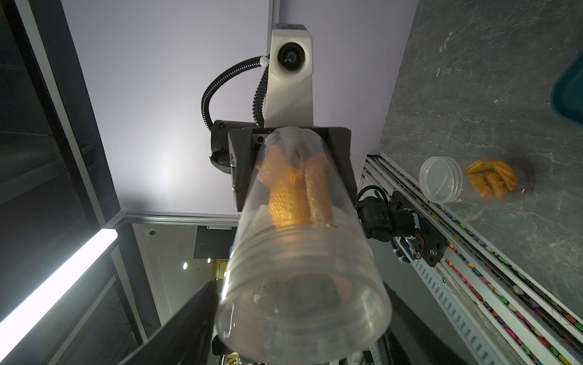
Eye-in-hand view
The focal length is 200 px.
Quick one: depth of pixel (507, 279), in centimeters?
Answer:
approx. 32.2 cm
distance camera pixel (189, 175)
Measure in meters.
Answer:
approx. 0.728 m
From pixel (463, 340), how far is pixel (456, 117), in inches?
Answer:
approx. 15.2 in
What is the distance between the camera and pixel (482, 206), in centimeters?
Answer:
approx. 34.5 cm
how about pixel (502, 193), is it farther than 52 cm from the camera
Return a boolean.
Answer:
false
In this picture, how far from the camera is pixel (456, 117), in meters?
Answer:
approx. 0.405 m
